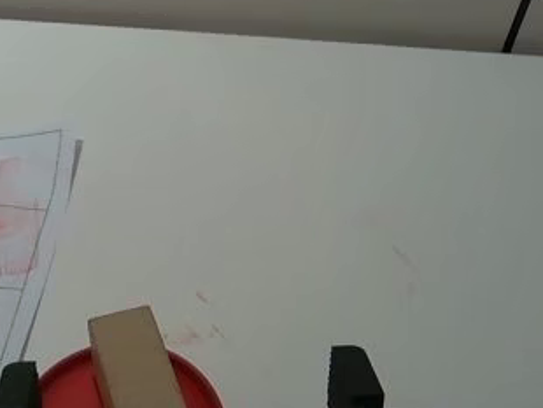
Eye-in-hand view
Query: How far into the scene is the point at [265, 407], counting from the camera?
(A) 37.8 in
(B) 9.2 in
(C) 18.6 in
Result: B
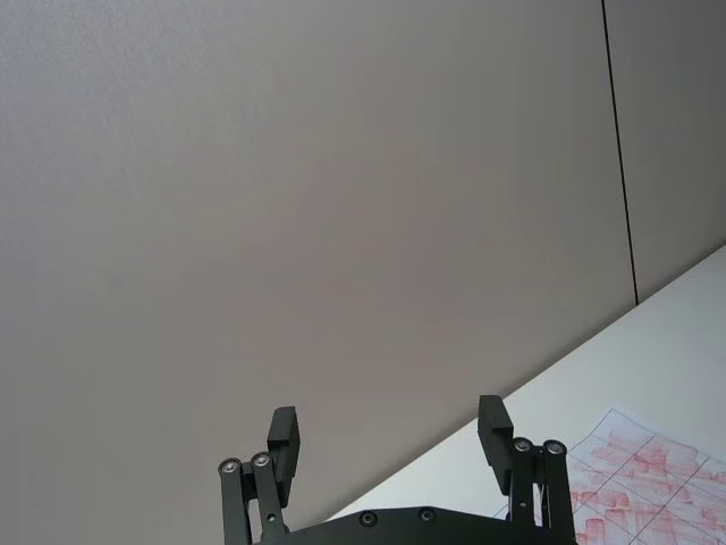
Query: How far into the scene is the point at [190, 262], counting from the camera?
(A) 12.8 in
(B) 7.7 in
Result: A
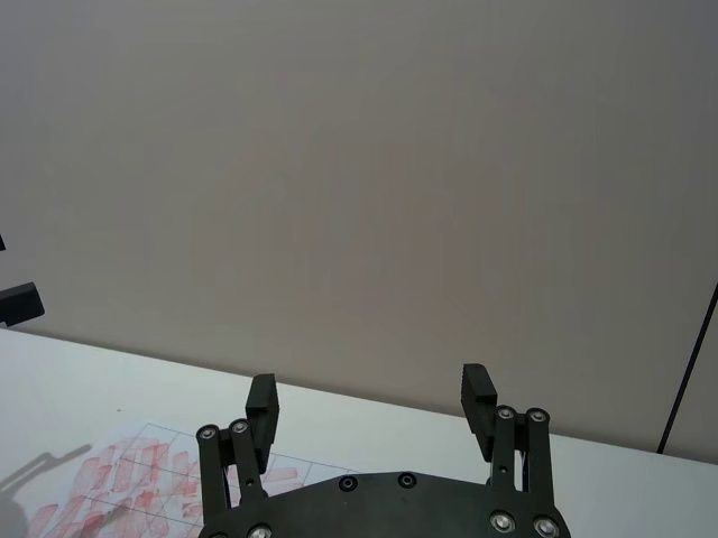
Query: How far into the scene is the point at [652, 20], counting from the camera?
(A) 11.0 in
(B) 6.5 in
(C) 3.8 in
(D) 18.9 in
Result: A
